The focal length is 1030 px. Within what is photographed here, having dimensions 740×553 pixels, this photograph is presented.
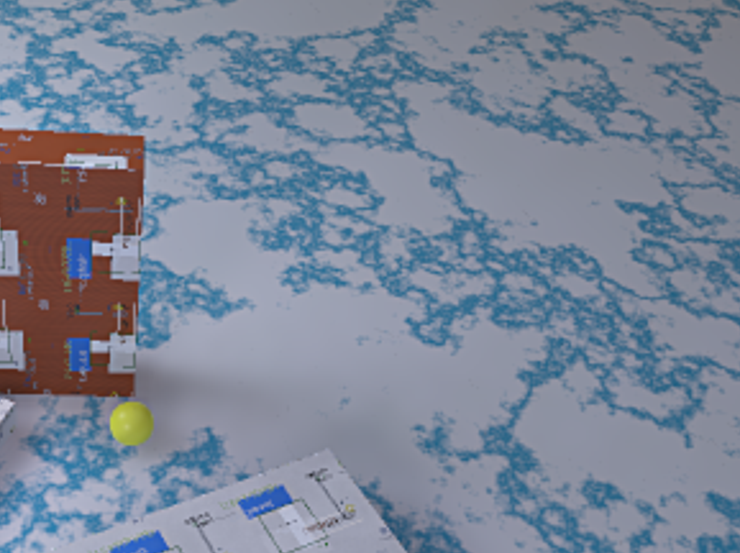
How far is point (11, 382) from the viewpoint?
97.7cm

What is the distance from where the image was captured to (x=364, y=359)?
112.4 centimetres

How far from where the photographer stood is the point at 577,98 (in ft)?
5.465

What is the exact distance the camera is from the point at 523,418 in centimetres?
110.1

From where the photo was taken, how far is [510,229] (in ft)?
4.470

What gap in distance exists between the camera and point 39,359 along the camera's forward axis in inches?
37.91

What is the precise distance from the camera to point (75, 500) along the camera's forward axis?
2.975 feet

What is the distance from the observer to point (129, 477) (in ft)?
3.081

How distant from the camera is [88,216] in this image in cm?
86.4
